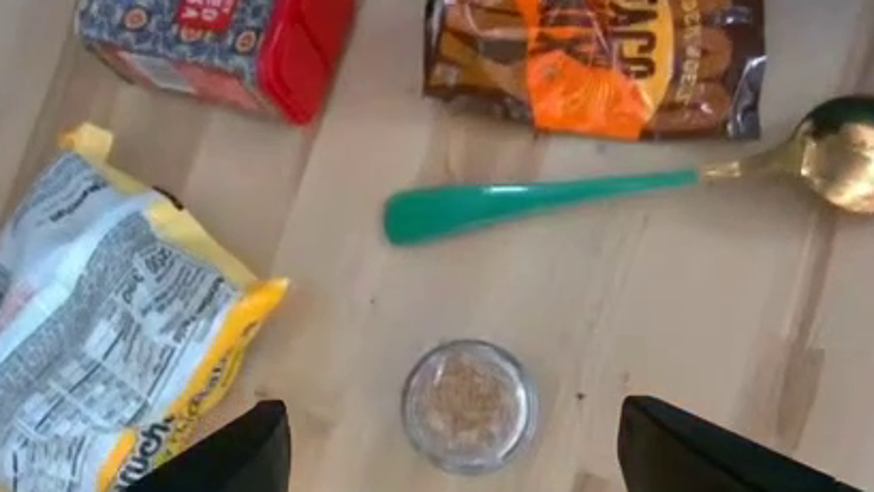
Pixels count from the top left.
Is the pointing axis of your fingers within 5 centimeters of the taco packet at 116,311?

no

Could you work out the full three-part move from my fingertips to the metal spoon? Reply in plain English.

14.2 centimeters to the right, 2.8 centimeters up and 13.6 centimeters forward in the hand's frame.

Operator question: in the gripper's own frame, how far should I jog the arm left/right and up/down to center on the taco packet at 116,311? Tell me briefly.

Go 10.7 centimeters to the left and 2.3 centimeters down.

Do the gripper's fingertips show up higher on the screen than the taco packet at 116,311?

No.

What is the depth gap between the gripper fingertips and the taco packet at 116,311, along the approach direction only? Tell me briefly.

Close to 12.3 centimeters.

